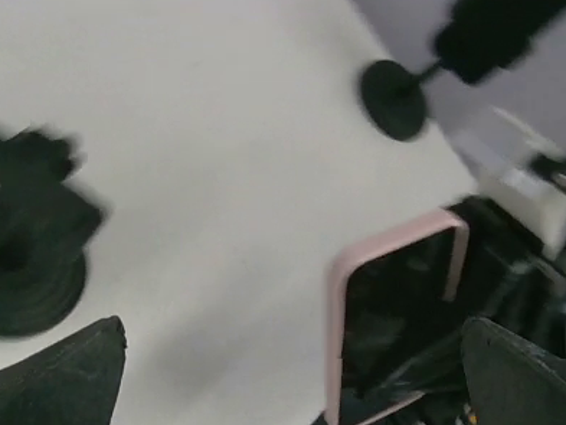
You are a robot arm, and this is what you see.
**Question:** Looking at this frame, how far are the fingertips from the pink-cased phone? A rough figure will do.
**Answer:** Close to 0.11 m.

